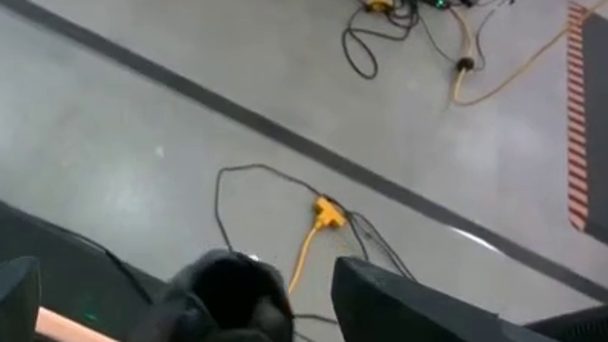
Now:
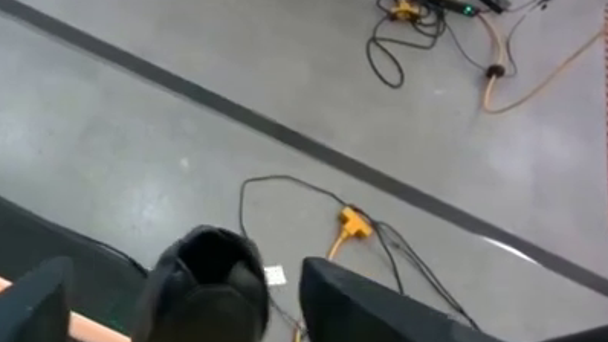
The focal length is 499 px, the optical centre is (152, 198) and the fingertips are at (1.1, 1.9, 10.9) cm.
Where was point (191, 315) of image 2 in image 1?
out of view
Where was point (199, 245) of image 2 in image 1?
[215, 275]
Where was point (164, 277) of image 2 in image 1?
[175, 315]
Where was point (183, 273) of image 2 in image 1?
[199, 312]
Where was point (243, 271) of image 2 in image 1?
[269, 308]
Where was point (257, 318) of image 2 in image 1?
out of view
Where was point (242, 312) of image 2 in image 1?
out of view
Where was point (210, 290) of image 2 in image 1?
[232, 334]
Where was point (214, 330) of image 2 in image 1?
out of view
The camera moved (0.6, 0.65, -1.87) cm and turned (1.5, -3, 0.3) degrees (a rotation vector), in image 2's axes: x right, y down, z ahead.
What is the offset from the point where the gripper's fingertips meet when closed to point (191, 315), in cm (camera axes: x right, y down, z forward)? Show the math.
Match in image 1: out of view, so can't triangulate
Depth by eye ≈ 10.7 cm
Right of the camera = (x - centre x) · depth / focal length = (191 - 152) · 10.7 / 499 = 0.8 cm
Down from the camera = (y - centre y) · depth / focal length = (315 - 198) · 10.7 / 499 = 2.5 cm
From the fingertips = (right, down, depth) - fingertips = (0.8, 2.5, 10.7) - (1.1, 1.9, 10.9) = (-0.3, 0.6, -0.2) cm
Between the fingers? yes
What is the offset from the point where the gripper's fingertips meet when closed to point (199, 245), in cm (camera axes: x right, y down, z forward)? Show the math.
Match in image 1: (215, 275)
Lens distortion: small
Corrected for the turn = (215, 275) rotated by (-1.5, 3, -0.3) degrees = (243, 289)
Shift in x = 243 - 199 = 44 px
Pixels from centre = 243 - 152 = 91 px
Depth = (focal length · move right - pixels from centre · move ahead) / shift = (499 · 0.6 - 91 · (-1.87)) / 44 = (299.4 - (-170.17)) / 44 = 469.57 / 44 = 10.7 cm
Right of the camera = (x - centre x) · depth / focal length = (199 - 152) · 10.7 / 499 = 1.0 cm
Down from the camera = (y - centre y) · depth / focal length = (245 - 198) · 10.7 / 499 = 1.0 cm
From the fingertips = (right, down, depth) - fingertips = (1.0, 1.0, 10.7) - (1.1, 1.9, 10.9) = (-0.1, -0.9, -0.2) cm
Between the fingers? yes
